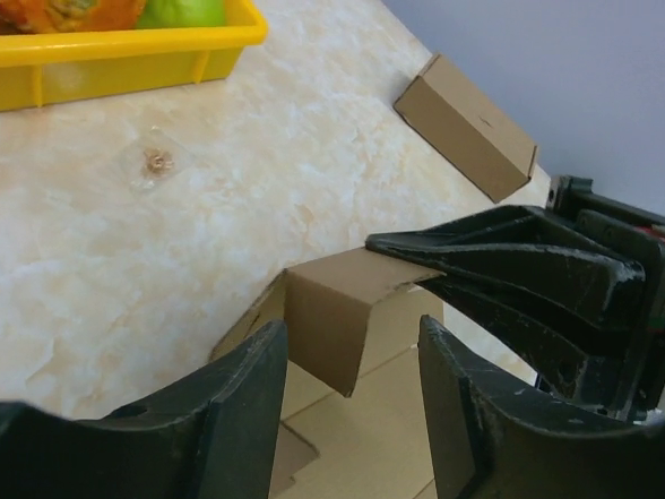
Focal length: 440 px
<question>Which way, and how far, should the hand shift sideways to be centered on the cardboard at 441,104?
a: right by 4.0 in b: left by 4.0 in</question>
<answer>a: right by 4.0 in</answer>
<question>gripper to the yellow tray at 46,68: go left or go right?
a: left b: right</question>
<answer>a: left</answer>
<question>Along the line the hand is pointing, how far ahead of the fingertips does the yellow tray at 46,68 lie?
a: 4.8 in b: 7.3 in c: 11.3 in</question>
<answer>b: 7.3 in</answer>
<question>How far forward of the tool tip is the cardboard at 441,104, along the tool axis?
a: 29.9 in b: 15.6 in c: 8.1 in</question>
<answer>b: 15.6 in</answer>
